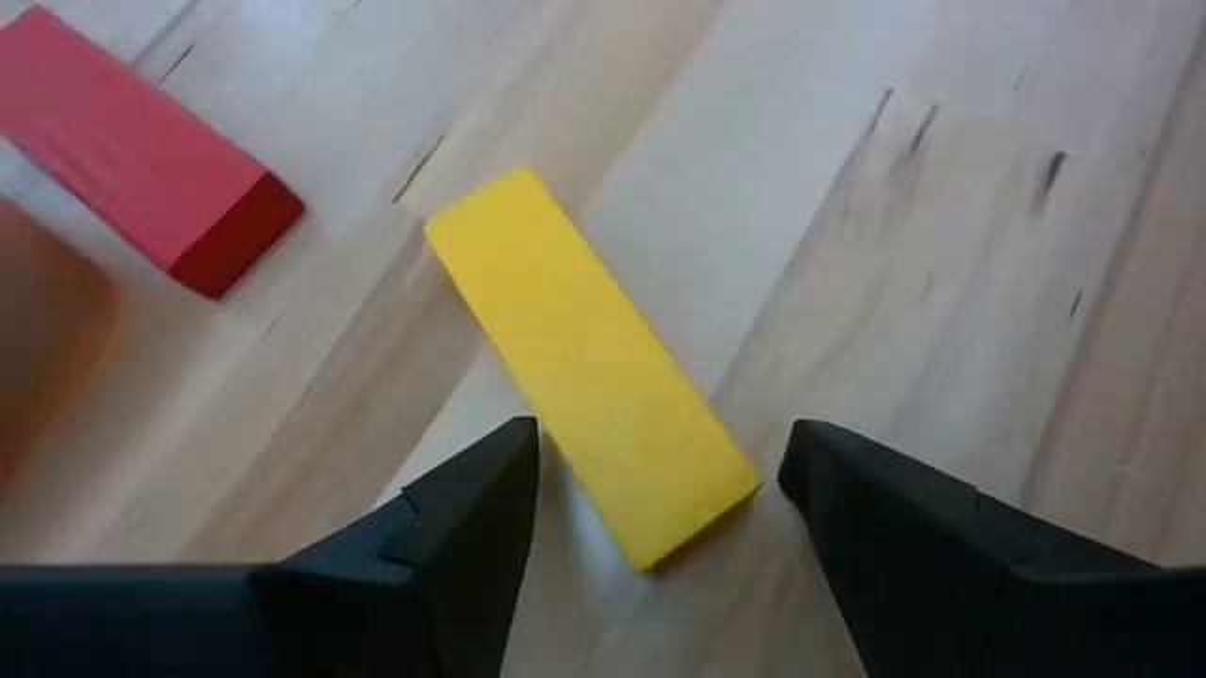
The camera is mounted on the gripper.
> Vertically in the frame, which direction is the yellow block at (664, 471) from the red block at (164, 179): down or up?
Down
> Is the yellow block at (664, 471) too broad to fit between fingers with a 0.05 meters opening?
No
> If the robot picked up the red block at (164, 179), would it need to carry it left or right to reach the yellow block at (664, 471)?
Right
